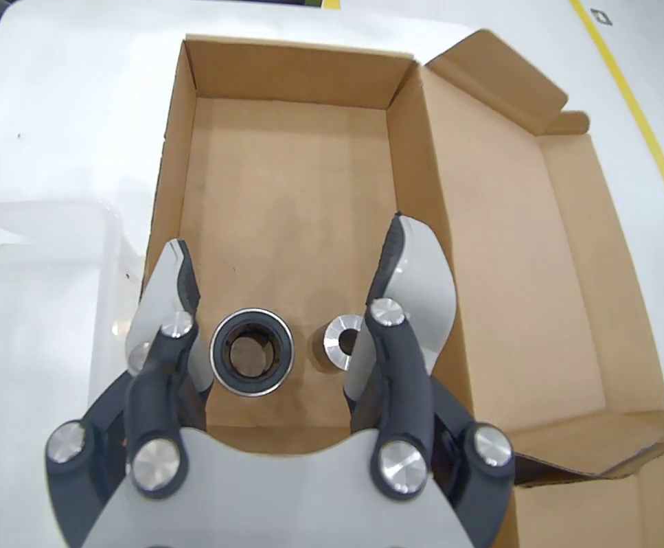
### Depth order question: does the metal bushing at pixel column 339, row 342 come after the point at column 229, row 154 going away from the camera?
No

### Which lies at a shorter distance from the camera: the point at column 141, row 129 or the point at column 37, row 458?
The point at column 37, row 458

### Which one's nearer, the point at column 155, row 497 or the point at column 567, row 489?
The point at column 155, row 497

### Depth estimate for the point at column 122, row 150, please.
Roughly 28.3 centimeters

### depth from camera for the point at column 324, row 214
Roughly 30.5 centimeters

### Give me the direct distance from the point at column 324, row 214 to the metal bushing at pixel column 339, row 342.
Roughly 12.3 centimeters

